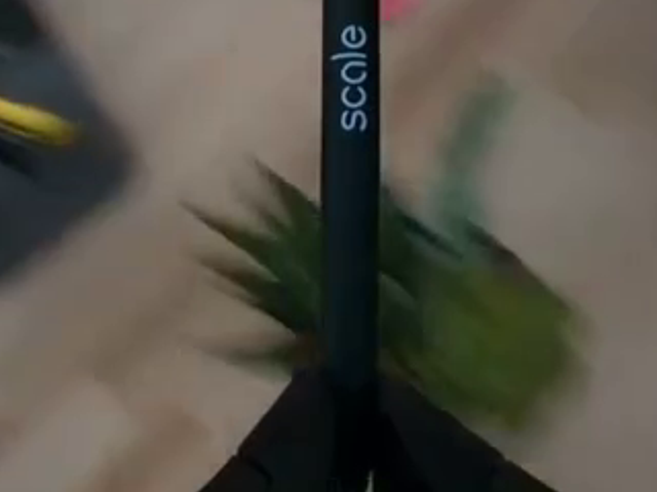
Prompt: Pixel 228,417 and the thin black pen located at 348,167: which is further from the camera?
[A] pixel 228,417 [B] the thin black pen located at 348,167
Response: [A]

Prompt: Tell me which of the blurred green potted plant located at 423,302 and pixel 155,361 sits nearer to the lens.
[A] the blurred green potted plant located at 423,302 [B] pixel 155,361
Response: [A]

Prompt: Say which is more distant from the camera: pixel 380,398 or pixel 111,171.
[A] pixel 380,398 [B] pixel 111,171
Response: [B]

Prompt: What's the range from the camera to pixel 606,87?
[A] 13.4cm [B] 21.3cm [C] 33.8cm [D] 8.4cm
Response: [C]

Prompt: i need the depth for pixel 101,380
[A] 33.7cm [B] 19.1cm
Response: [A]

